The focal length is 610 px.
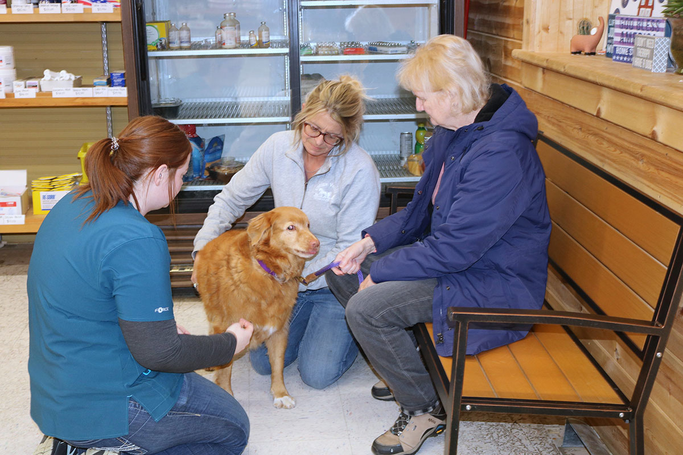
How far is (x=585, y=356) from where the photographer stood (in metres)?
2.23

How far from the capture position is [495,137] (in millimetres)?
2180

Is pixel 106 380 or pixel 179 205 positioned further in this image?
pixel 179 205

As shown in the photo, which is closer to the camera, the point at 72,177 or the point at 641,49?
the point at 641,49

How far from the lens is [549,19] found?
9.91 feet

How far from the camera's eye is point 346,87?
9.02 ft

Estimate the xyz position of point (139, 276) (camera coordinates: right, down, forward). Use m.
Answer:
(-0.56, 0.13, 1.68)

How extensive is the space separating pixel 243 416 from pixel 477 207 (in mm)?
1130

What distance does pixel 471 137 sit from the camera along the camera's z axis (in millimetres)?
2271

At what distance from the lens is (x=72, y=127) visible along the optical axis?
4535 millimetres

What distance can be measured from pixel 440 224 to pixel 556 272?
28.7 inches

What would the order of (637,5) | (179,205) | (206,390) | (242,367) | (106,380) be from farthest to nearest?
(179,205), (242,367), (637,5), (206,390), (106,380)

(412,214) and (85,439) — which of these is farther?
(412,214)

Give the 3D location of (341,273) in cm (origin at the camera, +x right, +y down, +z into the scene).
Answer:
(0, 20, 263)

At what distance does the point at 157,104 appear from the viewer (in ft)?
13.3

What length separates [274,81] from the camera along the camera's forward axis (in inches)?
178

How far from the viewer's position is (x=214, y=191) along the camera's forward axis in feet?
13.9

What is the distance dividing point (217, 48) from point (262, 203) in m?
1.05

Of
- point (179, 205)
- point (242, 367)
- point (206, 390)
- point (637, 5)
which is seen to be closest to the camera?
point (206, 390)

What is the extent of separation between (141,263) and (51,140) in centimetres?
339

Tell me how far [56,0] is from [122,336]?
116 inches

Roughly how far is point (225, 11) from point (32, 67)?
148 centimetres

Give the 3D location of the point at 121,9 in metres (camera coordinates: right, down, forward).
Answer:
(-1.27, -1.26, 3.53)
